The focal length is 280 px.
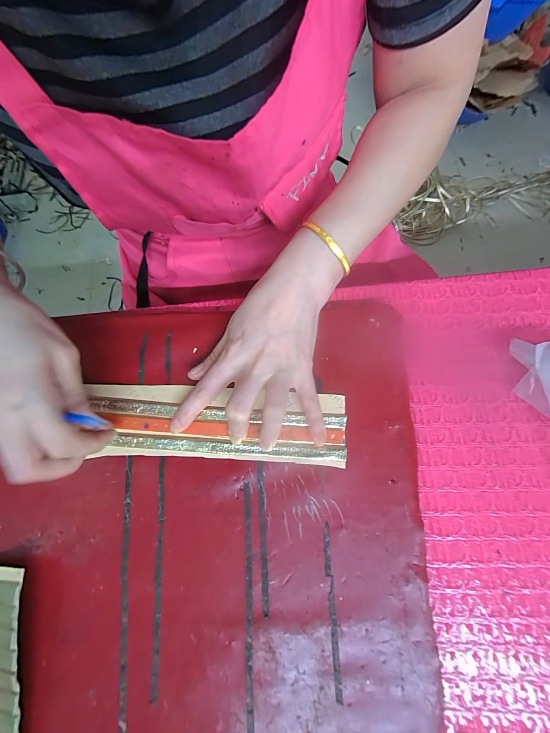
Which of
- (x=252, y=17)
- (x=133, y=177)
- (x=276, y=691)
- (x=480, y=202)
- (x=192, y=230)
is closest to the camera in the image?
(x=252, y=17)

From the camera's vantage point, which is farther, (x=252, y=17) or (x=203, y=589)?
(x=203, y=589)

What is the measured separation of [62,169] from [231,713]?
37.3 cm

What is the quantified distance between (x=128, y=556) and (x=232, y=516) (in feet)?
0.256

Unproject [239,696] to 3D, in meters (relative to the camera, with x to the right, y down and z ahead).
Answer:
(-0.022, 0.205, 0.175)

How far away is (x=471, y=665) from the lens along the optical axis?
0.188 m

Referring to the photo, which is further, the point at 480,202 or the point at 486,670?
the point at 480,202

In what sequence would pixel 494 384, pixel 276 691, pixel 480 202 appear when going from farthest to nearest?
pixel 480 202 > pixel 494 384 > pixel 276 691

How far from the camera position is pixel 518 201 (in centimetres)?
124.3

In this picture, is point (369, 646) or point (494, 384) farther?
point (494, 384)

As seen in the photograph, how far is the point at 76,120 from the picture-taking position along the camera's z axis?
16.6 cm

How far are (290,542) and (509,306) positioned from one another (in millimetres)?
275

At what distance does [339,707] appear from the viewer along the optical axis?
6.71 inches

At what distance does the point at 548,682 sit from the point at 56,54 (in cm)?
46.7

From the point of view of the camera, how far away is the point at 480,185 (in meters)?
1.288

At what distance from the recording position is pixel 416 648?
6.94 inches

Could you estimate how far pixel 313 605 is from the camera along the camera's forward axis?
0.186 metres

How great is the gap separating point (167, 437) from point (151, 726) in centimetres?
17.3

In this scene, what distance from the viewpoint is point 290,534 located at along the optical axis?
7.83 inches

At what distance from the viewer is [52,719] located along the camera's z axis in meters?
0.177

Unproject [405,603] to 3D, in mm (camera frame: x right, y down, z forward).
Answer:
(84, 154, 183)

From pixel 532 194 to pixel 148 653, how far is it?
187.4cm

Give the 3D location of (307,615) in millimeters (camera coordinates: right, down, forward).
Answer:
(21, 163, 184)
